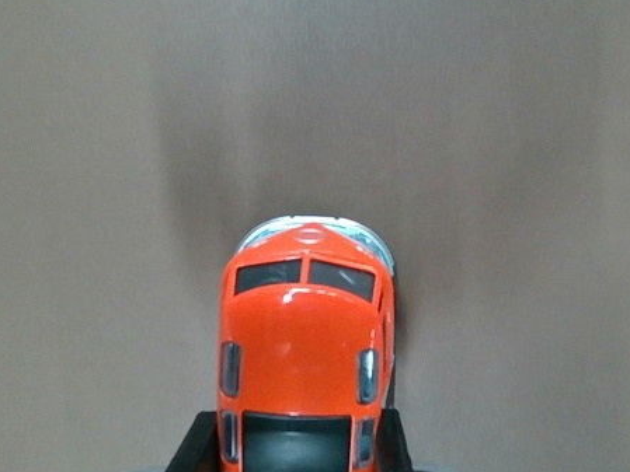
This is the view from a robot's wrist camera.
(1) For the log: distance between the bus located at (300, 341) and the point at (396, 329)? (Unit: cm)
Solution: The distance is about 5.8 cm.
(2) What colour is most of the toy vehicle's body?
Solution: Bright orange-red
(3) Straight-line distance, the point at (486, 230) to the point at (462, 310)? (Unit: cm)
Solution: Straight line: 2.8 cm.
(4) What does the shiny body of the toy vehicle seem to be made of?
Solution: Painted metal or plastic
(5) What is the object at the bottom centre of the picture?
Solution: A toy vehicle
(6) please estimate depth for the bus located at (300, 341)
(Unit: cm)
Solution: 13.3 cm.
